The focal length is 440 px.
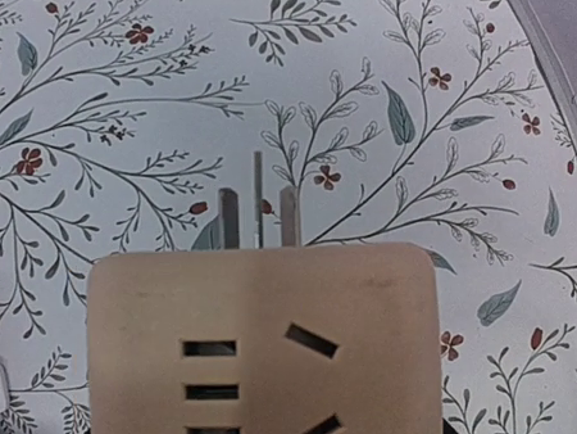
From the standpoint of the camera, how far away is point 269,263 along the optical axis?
61 millimetres

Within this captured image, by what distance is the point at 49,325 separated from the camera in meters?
0.19

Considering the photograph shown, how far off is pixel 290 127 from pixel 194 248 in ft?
0.24

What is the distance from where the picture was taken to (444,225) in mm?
210

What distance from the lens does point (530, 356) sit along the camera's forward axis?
203mm

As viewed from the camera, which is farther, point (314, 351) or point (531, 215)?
point (531, 215)

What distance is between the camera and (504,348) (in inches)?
7.98

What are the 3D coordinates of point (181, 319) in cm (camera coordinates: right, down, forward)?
(-1.5, 1.4, 5.9)

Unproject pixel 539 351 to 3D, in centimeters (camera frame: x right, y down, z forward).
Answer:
(13.6, 7.4, 20.4)

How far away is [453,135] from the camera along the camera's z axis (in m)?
0.22

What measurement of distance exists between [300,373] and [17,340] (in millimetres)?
187

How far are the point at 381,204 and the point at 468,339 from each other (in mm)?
82

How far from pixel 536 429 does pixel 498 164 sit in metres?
0.15

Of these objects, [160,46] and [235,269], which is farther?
[160,46]

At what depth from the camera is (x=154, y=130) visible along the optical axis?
0.674ft

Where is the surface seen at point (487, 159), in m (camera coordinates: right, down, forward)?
(0.108, -0.029, 0.218)

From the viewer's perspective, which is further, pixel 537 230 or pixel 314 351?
pixel 537 230

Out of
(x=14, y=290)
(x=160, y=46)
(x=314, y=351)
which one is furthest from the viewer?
(x=160, y=46)

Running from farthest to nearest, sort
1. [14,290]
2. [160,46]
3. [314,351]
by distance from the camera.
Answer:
[160,46]
[14,290]
[314,351]

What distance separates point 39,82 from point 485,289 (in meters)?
0.26

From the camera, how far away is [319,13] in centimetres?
22.4

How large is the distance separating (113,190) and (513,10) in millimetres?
265

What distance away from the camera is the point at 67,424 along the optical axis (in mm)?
178
